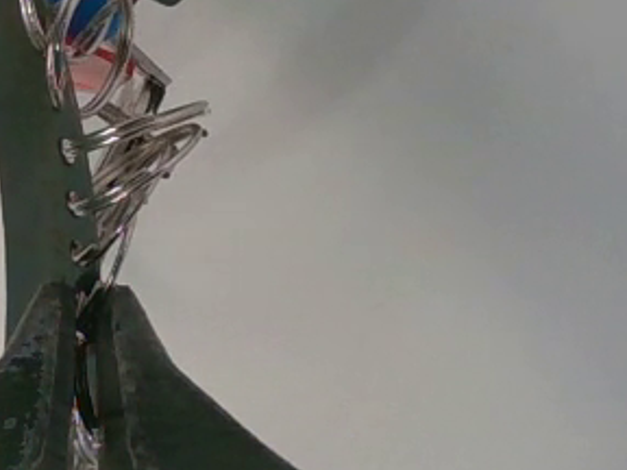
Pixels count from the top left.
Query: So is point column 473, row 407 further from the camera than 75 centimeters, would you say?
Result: no
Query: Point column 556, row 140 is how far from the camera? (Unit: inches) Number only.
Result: 12.3
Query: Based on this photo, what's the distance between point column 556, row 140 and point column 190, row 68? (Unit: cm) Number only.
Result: 11.6
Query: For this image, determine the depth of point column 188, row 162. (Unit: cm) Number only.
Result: 28.4
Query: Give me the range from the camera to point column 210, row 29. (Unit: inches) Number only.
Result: 11.0
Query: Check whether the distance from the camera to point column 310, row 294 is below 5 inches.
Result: no
